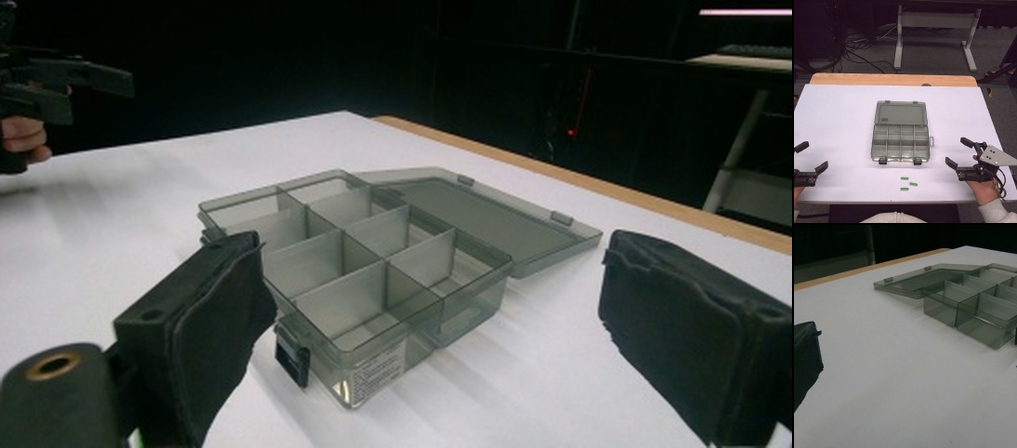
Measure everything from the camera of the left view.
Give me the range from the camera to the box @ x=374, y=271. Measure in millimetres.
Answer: Looks like 243 mm.
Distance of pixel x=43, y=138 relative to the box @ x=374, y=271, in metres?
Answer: Somewhere around 0.369 m.
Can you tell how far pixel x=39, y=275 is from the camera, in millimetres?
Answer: 289 mm from the camera.
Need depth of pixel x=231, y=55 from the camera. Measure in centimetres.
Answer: I'd estimate 74.0 cm.
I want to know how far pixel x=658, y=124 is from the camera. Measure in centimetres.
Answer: Maybe 142.7 cm.
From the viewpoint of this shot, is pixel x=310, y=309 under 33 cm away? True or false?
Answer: True.
